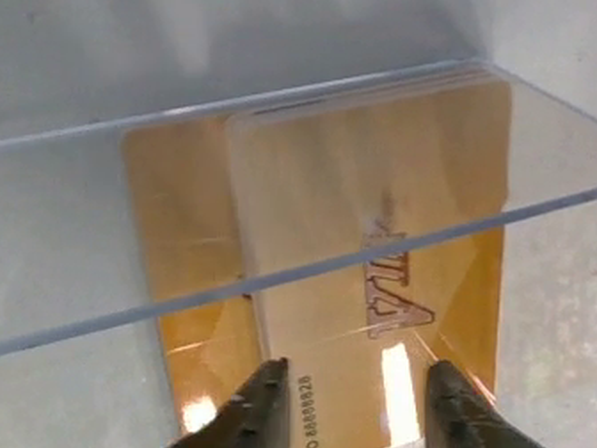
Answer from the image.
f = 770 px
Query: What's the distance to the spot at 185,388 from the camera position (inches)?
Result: 7 in, roughly.
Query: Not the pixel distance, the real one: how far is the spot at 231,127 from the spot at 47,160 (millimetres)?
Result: The distance is about 33 mm.
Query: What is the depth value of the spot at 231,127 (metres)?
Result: I'd estimate 0.14 m.
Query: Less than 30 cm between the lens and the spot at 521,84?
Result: yes
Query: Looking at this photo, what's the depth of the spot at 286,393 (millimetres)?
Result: Its depth is about 146 mm.
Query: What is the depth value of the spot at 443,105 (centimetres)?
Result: Looks like 15 cm.
